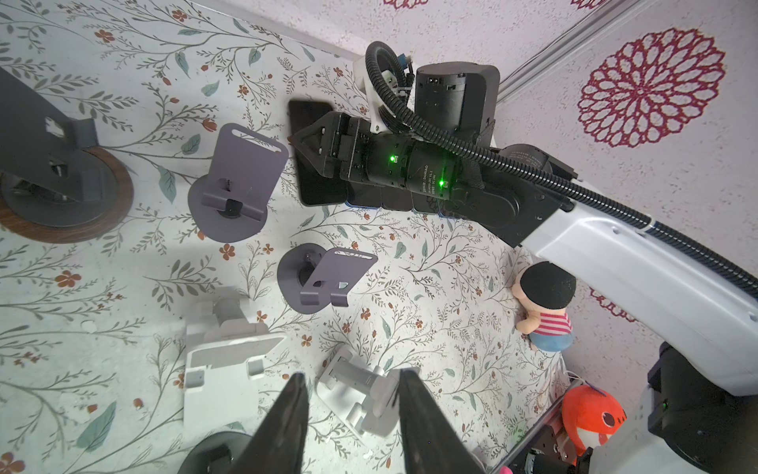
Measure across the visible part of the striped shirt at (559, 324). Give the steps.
Real size ≈ 6.0 cm
Opposite edges: (540, 324), (571, 325)
Apparent size = √((571 - 540)² + (325 - 324)²) = 31 px
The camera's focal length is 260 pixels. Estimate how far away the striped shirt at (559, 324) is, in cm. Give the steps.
Distance from the camera = focal length × real size / apparent size = 260 × 6.0 / 31 = 50.3 cm
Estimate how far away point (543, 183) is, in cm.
21.0
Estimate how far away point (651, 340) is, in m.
0.57
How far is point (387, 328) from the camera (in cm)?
39.5
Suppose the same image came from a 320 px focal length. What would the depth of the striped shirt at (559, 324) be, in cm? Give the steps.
Distance from the camera = focal length × real size / apparent size = 320 × 6.0 / 31 = 61.9 cm
